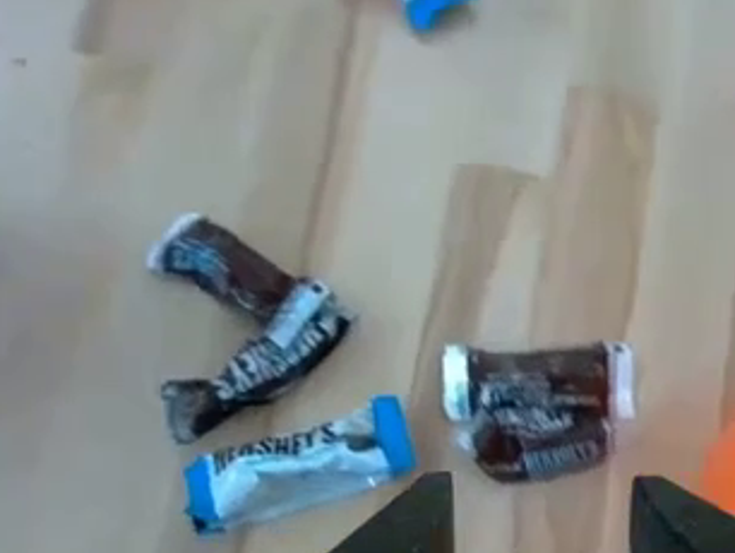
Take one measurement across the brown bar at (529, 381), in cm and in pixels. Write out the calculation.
Physical span ≈ 7.9 cm
Edge pixels: (445, 383), (632, 380)
Span in pixels = √((632 - 445)² + (383 - 380)²) = 187 px
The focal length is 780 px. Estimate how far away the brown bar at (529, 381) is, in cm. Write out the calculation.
Depth = focal length × physical span / span in pixels = 780 × 7.9 / 187 = 33.0 cm
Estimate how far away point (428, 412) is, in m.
0.323
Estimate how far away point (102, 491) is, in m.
0.308
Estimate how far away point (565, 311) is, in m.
0.335
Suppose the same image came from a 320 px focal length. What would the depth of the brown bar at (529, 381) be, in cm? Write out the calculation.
Depth = focal length × physical span / span in pixels = 320 × 7.9 / 187 = 13.5 cm
